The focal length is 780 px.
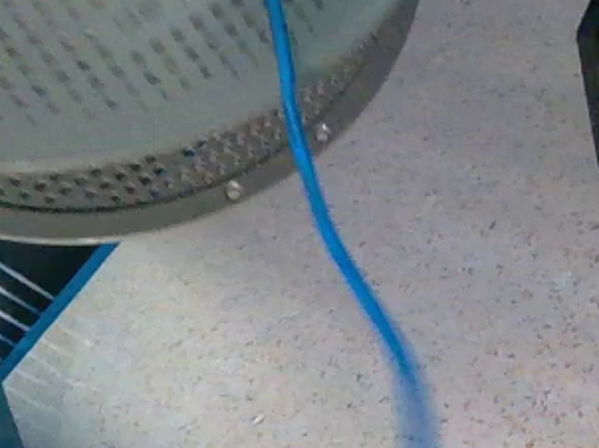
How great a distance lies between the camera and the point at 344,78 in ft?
0.668

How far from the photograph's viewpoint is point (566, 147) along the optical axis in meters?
0.397

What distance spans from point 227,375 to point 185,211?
28.6 cm

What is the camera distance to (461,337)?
0.367 meters

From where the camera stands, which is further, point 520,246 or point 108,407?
point 108,407

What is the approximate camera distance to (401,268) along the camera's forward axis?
0.430 metres

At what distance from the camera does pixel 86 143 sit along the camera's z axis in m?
0.154

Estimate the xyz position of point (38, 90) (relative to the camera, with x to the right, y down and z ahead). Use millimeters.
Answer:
(-49, -25, 155)

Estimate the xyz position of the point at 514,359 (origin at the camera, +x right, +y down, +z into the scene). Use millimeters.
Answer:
(96, 61, 337)

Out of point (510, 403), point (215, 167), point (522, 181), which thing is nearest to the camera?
point (215, 167)

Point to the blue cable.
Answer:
(290, 112)

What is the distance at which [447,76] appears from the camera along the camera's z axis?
20.58 inches

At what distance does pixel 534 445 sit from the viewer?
304mm

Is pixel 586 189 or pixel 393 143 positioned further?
pixel 393 143

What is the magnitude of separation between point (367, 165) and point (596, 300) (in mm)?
226

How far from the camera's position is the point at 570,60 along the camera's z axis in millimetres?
441

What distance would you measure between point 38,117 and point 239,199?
7.1 centimetres

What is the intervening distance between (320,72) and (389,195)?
32.6cm
